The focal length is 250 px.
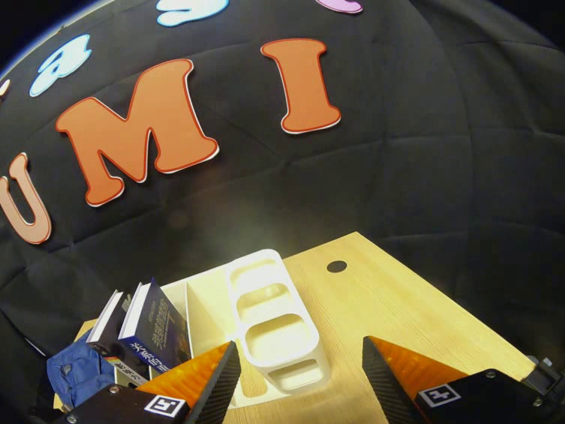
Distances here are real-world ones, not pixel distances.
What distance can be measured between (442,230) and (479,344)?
1.813 ft

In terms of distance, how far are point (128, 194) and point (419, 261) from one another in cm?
94.4

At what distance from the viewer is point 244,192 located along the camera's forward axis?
0.594 m

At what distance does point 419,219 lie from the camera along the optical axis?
0.704m

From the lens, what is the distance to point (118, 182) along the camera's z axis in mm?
485

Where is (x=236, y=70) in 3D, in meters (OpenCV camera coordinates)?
(-0.107, -0.378, 0.466)

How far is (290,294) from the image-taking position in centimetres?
33.8

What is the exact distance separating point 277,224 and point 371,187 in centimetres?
30.6

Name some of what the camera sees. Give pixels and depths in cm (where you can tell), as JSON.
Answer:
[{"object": "bookshelf", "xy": [273, 331], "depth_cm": 29.6}, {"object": "bag", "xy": [74, 376]}]

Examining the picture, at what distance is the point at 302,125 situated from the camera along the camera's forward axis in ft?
1.858

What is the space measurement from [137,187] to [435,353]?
738 mm

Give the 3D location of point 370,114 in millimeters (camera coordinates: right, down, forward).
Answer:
(241, -319, 598)

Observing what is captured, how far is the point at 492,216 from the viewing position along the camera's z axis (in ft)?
2.148

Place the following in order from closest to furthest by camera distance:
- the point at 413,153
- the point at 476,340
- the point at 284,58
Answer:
the point at 476,340, the point at 284,58, the point at 413,153

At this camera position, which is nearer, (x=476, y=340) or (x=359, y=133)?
(x=476, y=340)

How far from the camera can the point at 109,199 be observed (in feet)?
1.611

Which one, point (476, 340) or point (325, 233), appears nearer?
point (476, 340)

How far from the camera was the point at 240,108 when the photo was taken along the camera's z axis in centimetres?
50.8
